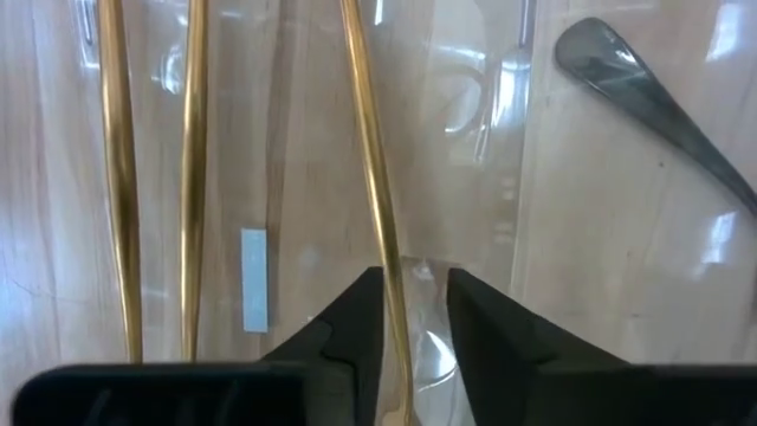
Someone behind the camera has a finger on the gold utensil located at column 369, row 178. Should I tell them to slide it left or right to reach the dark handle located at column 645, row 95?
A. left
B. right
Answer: B.
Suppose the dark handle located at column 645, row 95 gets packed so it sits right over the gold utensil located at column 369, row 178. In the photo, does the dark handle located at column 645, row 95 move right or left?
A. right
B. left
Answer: B.
